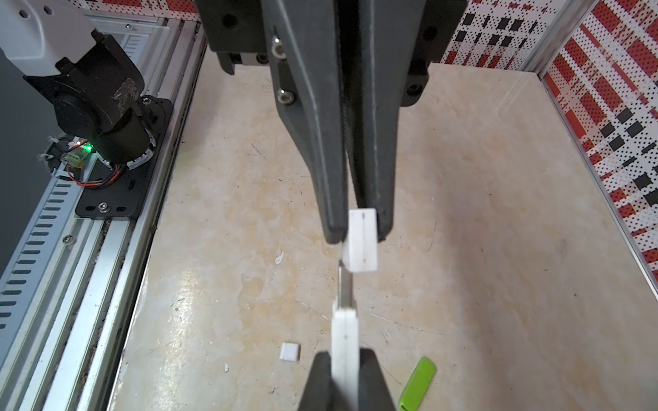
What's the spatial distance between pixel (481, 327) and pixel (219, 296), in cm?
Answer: 33.0 cm
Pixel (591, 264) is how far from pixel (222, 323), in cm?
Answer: 53.0 cm
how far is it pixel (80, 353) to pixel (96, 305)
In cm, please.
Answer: 4.5 cm
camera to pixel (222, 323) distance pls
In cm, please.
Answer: 33.2 cm
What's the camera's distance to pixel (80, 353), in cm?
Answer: 30.6 cm
